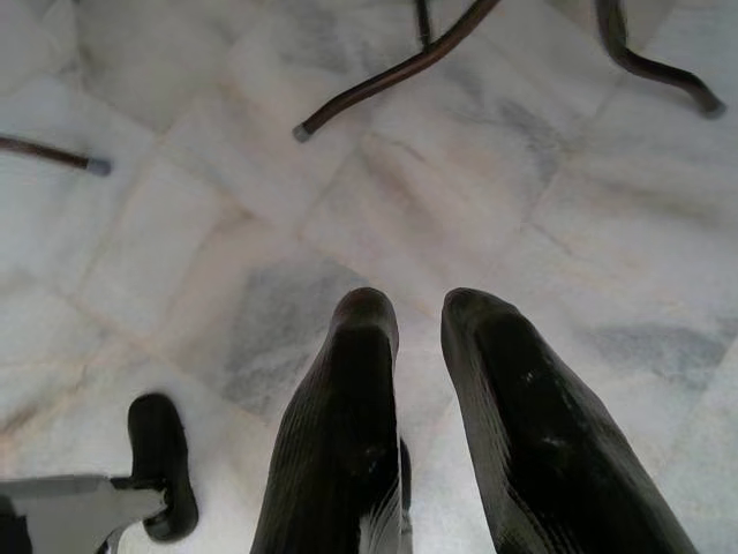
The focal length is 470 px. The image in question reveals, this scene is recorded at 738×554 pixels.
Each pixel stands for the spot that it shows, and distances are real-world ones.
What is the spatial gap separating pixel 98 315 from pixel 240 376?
23.5 centimetres

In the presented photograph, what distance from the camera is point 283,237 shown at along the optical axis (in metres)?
0.691

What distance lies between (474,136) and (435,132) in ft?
0.194

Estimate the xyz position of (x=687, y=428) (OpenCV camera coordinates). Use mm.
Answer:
(415, 201, 609)

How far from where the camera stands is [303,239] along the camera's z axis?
0.689 m

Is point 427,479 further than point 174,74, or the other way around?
point 174,74

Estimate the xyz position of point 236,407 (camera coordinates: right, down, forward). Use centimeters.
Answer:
(-18.4, 18.5, 64.6)

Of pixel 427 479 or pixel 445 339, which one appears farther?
pixel 427 479

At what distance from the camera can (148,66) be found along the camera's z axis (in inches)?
32.24

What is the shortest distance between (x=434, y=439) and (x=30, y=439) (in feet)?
1.848

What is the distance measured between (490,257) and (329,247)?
23.3cm

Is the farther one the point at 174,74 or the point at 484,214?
the point at 174,74

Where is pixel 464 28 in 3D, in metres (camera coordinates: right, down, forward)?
(0.123, -0.321, 0.607)

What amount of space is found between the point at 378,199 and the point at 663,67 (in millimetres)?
444

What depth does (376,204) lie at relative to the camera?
69.3cm

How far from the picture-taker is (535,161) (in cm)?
68.6

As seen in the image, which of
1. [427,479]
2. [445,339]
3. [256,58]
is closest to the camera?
[445,339]

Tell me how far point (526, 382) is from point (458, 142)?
2.235 feet

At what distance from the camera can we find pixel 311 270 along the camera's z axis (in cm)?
67.9

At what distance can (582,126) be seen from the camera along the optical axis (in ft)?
2.271

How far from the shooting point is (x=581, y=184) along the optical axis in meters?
0.674

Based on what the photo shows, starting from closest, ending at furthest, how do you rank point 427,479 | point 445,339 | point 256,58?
point 445,339 < point 427,479 < point 256,58

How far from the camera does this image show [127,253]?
0.700 meters
